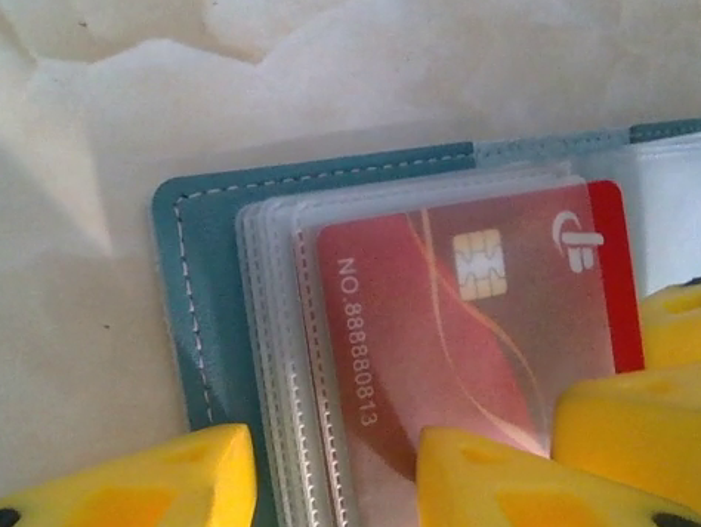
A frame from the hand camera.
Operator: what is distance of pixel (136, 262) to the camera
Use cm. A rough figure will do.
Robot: Roughly 9 cm from the viewpoint.
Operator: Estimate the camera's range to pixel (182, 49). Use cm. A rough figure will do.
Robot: 9 cm.
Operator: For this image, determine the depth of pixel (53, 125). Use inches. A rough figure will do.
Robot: Roughly 3 in.
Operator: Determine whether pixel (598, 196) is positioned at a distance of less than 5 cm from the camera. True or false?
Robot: false
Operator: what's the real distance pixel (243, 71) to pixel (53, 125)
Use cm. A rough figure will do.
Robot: That's roughly 3 cm.
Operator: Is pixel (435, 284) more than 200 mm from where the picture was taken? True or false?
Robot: false
